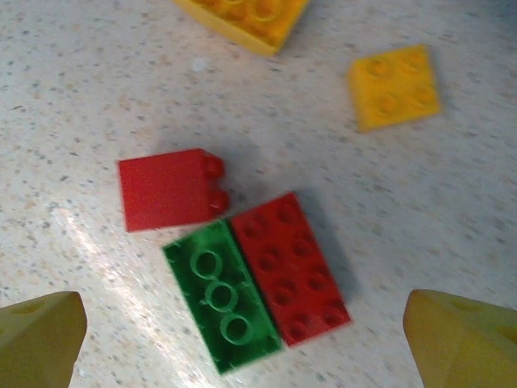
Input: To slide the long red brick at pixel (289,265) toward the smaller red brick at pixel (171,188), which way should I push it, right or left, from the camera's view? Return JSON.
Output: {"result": "left"}
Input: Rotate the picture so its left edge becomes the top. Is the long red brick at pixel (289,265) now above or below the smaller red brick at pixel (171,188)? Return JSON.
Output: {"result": "below"}
